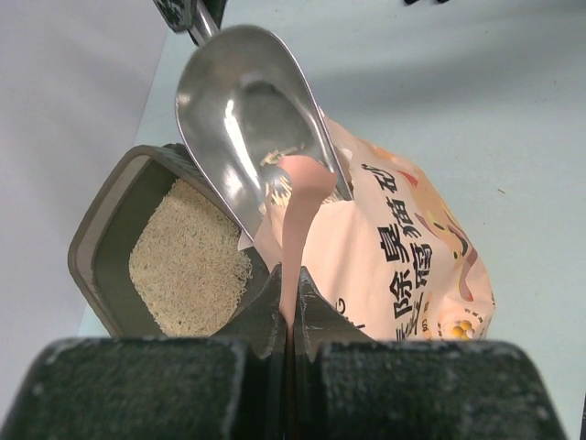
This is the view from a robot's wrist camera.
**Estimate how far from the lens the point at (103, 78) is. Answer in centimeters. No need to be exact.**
It's roughly 61cm from the lens.

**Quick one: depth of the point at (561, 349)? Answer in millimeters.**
I'd say 309mm.

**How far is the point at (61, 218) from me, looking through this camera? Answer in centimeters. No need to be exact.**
About 59cm.

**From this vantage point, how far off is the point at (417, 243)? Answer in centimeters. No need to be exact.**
I'd say 22cm.

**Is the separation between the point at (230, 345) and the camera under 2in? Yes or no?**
Yes.

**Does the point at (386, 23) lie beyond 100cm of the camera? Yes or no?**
No.

